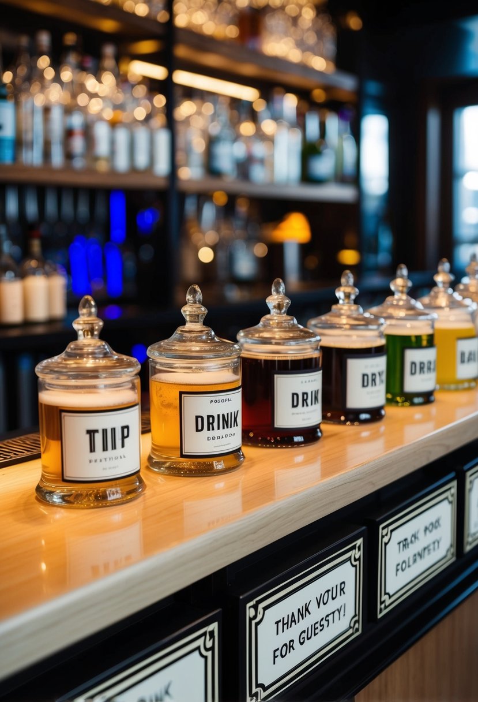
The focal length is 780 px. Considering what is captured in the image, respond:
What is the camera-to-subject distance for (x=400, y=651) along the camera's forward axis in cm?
101

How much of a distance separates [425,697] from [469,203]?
3.88 meters

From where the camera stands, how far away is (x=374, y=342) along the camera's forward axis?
107cm

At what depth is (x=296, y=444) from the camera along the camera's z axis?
0.97 metres

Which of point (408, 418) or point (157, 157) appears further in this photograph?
point (157, 157)

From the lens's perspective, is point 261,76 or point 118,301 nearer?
point 118,301

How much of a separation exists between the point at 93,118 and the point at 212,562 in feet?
6.94

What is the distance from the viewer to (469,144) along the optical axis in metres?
4.51

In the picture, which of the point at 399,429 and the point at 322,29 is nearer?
the point at 399,429

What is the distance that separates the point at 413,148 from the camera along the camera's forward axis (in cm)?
442

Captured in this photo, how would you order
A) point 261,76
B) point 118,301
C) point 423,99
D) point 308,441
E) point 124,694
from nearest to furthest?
point 124,694
point 308,441
point 118,301
point 261,76
point 423,99

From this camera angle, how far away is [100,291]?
9.07 ft

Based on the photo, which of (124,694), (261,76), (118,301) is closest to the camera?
(124,694)

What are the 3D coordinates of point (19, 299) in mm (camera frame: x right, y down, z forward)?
(-639, -149, 2260)

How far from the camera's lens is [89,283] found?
2.75m

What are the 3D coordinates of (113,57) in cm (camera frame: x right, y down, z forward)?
(-43, -100, 264)

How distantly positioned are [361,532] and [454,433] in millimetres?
213

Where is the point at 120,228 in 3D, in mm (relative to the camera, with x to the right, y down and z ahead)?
(-448, -459, 2920)

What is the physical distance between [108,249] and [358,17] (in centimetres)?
193

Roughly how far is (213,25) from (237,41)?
0.14 meters

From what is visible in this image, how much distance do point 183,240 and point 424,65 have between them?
194cm

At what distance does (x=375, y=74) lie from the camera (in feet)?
12.9

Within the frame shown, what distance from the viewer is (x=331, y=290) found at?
3.40 metres
